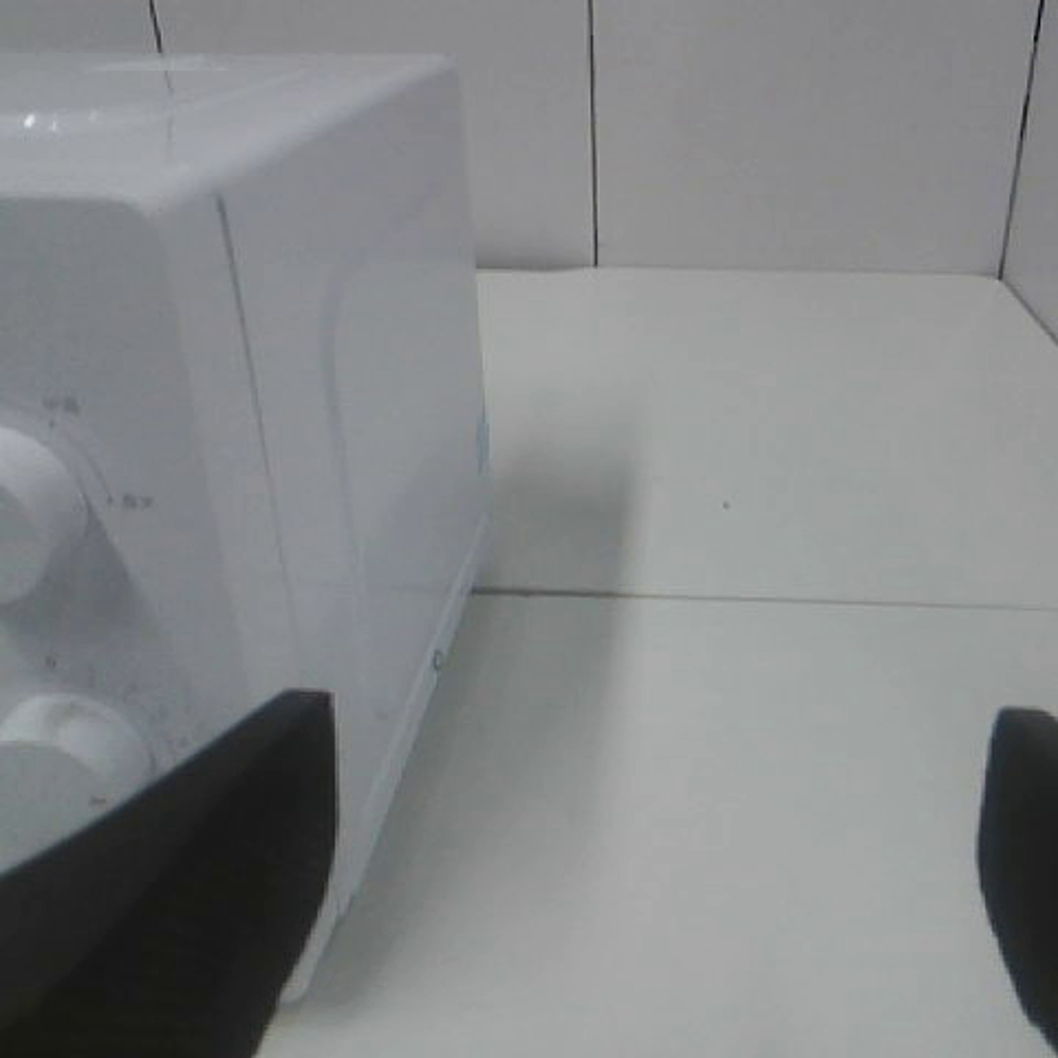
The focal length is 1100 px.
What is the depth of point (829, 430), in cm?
73.2
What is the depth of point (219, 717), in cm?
27.3
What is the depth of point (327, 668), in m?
0.32
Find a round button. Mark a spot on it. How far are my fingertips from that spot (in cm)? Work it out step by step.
Where the fingertips would meet: pixel (672, 774), depth ≈ 12.0 cm
Round button: pixel (25, 505), depth ≈ 23.0 cm
Forward = object depth − fingertip depth = 23.0 − 12.0 = 11.0 cm
Right of the fingertips ≈ -13.4 cm
Down from the fingertips ≈ -2.8 cm
Distance = √(forward² + right² + down²) = √(11.0² + (-13.4)² + (-2.8)²) = 17.6 cm
